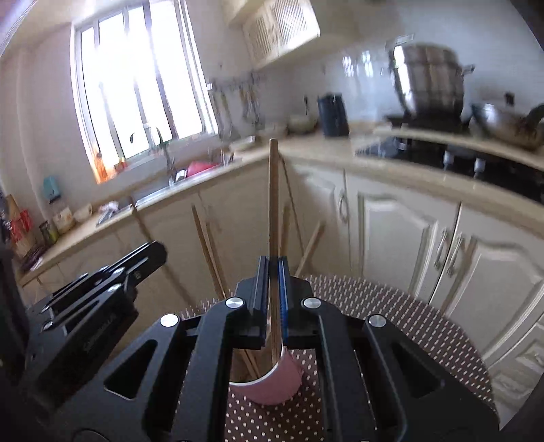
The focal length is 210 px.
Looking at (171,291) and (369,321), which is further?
(171,291)

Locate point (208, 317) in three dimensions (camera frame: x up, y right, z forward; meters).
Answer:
(-0.040, -0.024, 0.068)

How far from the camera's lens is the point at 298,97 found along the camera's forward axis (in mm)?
1535

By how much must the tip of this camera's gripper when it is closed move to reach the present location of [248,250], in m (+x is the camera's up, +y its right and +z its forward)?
(-0.181, -0.136, 0.961)

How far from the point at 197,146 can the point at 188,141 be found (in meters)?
0.08

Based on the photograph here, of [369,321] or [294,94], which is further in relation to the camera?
[294,94]

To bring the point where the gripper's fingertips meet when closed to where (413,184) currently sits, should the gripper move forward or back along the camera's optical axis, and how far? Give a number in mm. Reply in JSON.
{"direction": "forward", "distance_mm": 326}

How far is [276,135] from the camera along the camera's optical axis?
1.38 metres

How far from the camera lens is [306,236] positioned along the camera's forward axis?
3.826ft

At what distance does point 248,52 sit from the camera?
1.27m

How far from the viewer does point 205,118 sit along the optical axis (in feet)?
4.55

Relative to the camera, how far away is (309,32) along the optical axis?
756 mm

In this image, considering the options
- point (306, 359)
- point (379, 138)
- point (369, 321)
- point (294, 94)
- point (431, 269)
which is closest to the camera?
point (369, 321)

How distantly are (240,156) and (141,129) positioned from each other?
65.1 centimetres

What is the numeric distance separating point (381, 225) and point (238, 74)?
1.39 metres

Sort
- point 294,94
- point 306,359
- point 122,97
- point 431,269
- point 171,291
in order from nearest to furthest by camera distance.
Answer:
point 306,359 → point 431,269 → point 171,291 → point 122,97 → point 294,94

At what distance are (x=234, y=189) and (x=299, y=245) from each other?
55.0cm

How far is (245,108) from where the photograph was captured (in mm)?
1413

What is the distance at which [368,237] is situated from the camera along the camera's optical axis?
2.347 feet

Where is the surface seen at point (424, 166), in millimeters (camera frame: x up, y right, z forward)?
(119, 422, 469)

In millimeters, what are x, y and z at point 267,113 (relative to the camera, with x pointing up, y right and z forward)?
(737, -45, 1496)

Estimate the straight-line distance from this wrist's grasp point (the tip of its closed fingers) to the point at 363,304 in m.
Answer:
0.24

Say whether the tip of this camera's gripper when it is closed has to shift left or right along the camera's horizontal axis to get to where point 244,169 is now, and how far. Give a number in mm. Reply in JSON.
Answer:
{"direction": "left", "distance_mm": 136}

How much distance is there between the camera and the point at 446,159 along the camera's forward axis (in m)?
0.42

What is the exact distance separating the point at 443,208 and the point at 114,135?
70.05 inches

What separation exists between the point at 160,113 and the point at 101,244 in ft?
3.28

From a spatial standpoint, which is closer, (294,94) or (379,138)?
(379,138)
